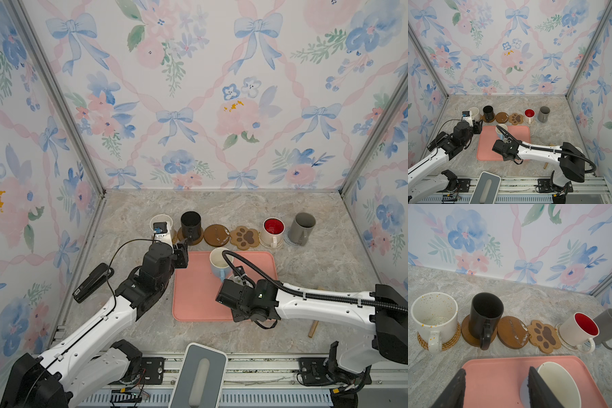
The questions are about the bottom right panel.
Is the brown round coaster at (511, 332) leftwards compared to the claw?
no
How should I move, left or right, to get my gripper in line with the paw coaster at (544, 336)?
right
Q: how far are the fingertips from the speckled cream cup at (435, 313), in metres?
about 0.270 m
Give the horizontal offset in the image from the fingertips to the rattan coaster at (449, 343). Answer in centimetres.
left by 12.0 cm
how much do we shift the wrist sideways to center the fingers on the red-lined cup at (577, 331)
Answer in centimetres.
right by 25.9 cm
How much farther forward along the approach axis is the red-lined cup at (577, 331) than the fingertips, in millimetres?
about 226 mm
